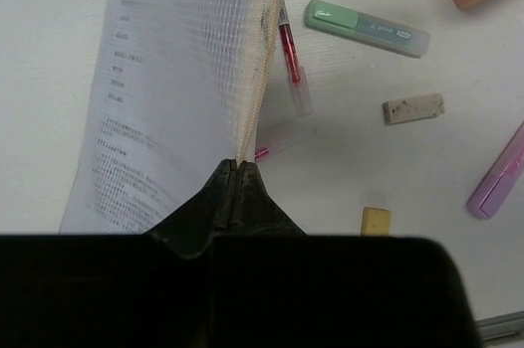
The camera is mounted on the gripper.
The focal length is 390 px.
What is the real-world size of the green highlighter at (x=339, y=21) at its longest?
Options: 12.0 centimeters | 7.6 centimeters
12.0 centimeters
Quick check: how far is the purple highlighter at (x=494, y=188) from the yellow eraser at (x=375, y=225)?
Options: 12.0 centimeters | 7.4 centimeters
12.0 centimeters
Find the true width of the green highlighter at (x=339, y=21).
2.4 centimeters
